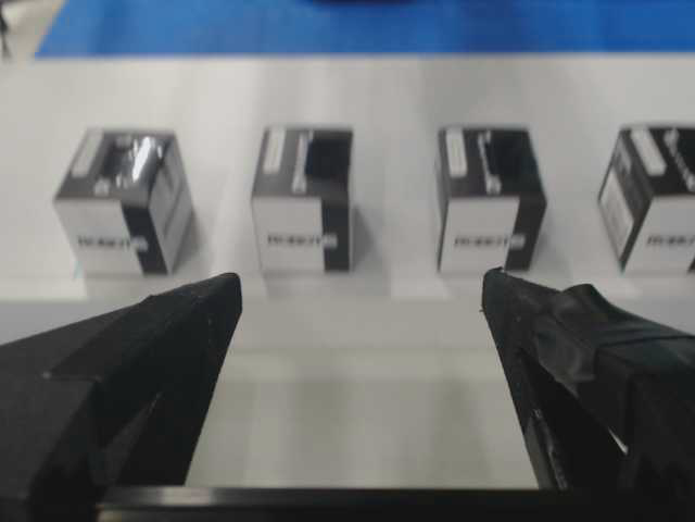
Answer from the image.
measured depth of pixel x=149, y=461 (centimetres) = 12
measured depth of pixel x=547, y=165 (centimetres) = 44
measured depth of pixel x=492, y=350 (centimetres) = 40
